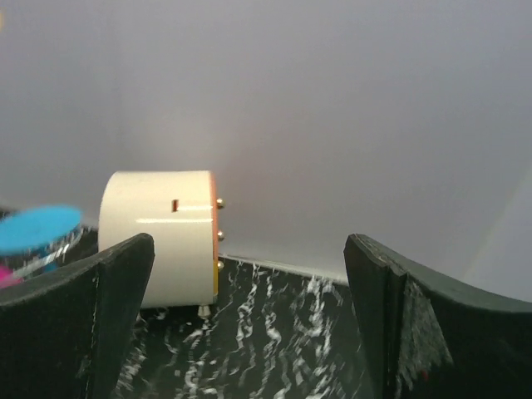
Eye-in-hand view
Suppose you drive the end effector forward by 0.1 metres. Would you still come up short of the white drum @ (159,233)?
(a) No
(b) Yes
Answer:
b
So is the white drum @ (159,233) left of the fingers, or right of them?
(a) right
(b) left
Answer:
b
